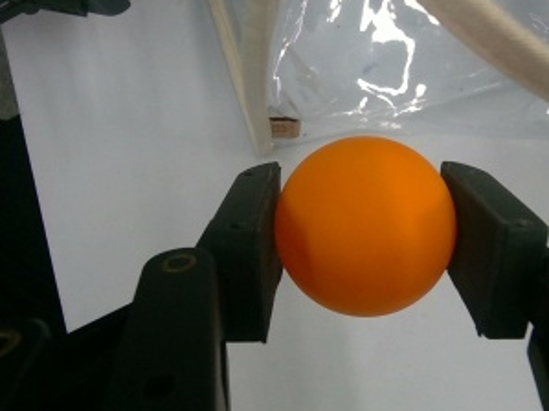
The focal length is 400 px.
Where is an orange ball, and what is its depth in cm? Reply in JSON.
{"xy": [366, 221], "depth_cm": 8.6}
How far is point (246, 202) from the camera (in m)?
0.088
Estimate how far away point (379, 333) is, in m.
0.277
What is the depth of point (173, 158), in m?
0.280
